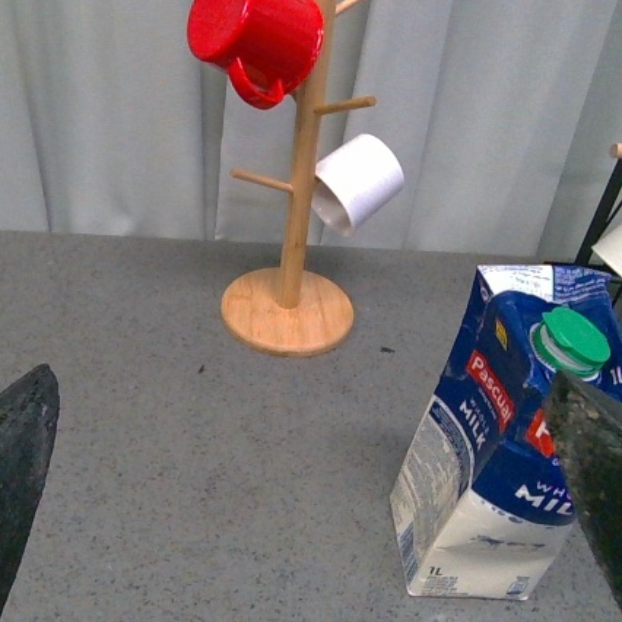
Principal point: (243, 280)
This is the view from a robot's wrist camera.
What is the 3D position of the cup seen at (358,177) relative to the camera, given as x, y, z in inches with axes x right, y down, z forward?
3.8, -3.4, 19.4
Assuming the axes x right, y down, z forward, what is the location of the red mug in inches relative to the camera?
0.4, -6.2, 14.6
